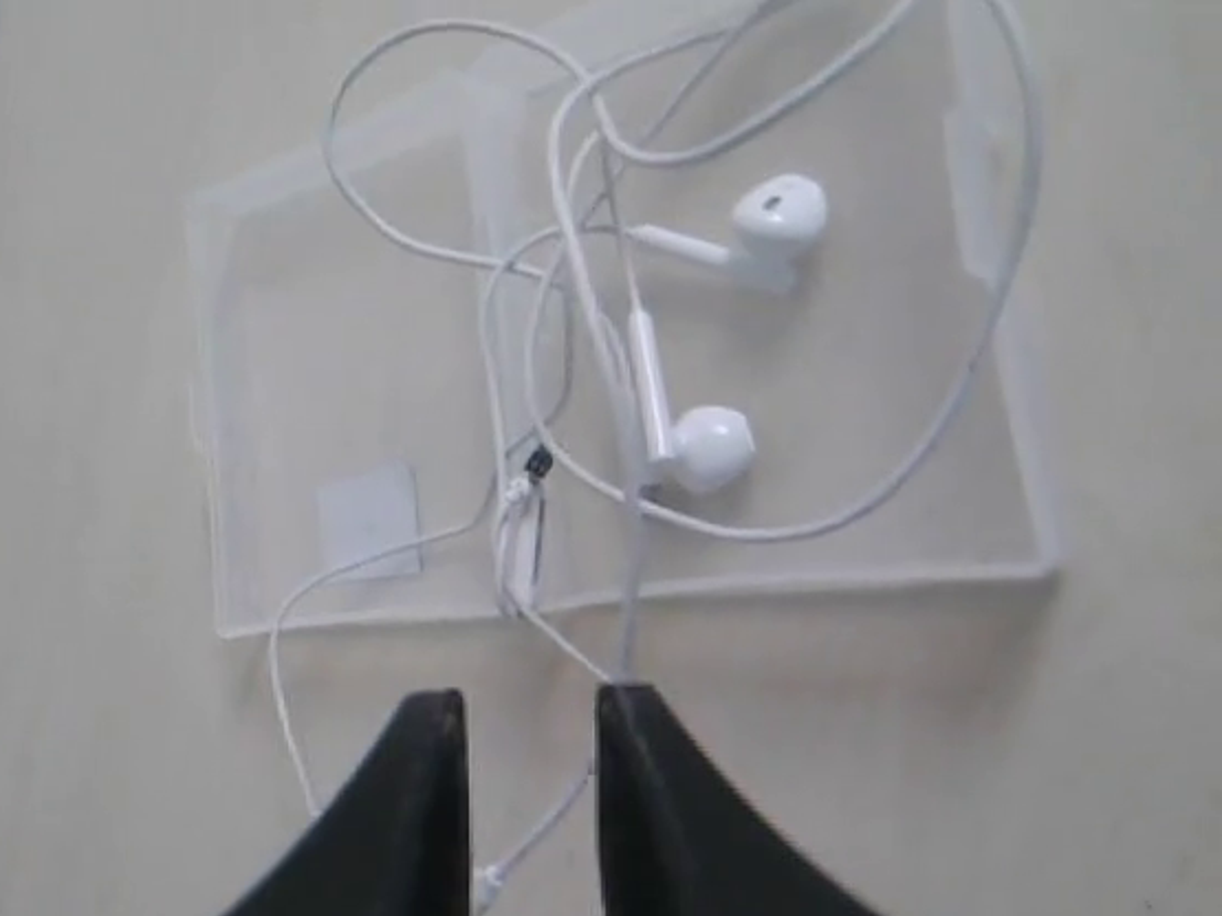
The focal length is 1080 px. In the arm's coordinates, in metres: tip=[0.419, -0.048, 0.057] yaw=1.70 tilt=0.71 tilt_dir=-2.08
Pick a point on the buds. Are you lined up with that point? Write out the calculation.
Buds: at (780, 221)
Where the gripper would land, going straight down: (810, 673)
Offset right in the image ≈ -0.005 m
Offset up in the image ≈ 0.082 m
Image right, in the arm's axes = (cos(yaw), sin(yaw)) = (cos(1.70), sin(1.70)) = (-0.129, 0.992)
Image up, in the arm's axes = (-sin(yaw), cos(yaw)) = (-0.992, -0.129)
Move = offset right × image right + offset up × image up = -0.005 × (-0.129, 0.992) + 0.082 × (-0.992, -0.129) = (-0.081, -0.016) m
New position = tip + move = (0.419, -0.048) + (-0.081, -0.016) = (0.338, -0.064) m
Distance to move = √((-0.081)² + (-0.016)²) = 0.083 m
Lined up (within 0.02 m)? 0.083 ≥ 0.02, so no
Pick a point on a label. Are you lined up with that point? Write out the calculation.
Label: at (368, 522)
Where the gripper would land, going straight down: (810, 673)
Offset right in the image ≈ -0.109 m
Offset up in the image ≈ 0.026 m
Image right, in the arm's axes = (cos(yaw), sin(yaw)) = (cos(1.70), sin(1.70)) = (-0.129, 0.992)
Image up, in the arm's axes = (-sin(yaw), cos(yaw)) = (-0.992, -0.129)
Move = offset right × image right + offset up × image up = -0.109 × (-0.129, 0.992) + 0.026 × (-0.992, -0.129) = (-0.012, -0.111) m
New position = tip + move = (0.419, -0.048) + (-0.012, -0.111) = (0.407, -0.159) m
Distance to move = √((-0.012)² + (-0.111)²) = 0.112 m
Lined up (within 0.02 m)? 0.112 ≥ 0.02, so no
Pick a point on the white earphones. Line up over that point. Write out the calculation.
White earphones: at (650, 375)
Where the gripper would land, going straight down: (810, 673)
Offset right in the image ≈ -0.032 m
Offset up in the image ≈ 0.056 m
Image right, in the arm's axes = (cos(yaw), sin(yaw)) = (cos(1.70), sin(1.70)) = (-0.129, 0.992)
Image up, in the arm's axes = (-sin(yaw), cos(yaw)) = (-0.992, -0.129)
Move = offset right × image right + offset up × image up = -0.032 × (-0.129, 0.992) + 0.056 × (-0.992, -0.129) = (-0.051, -0.039) m
New position = tip + move = (0.419, -0.048) + (-0.051, -0.039) = (0.368, -0.087) m
Distance to move = √((-0.051)² + (-0.039)²) = 0.064 m
Lined up already (within 0.02 m)? 0.064 ≥ 0.02, so no
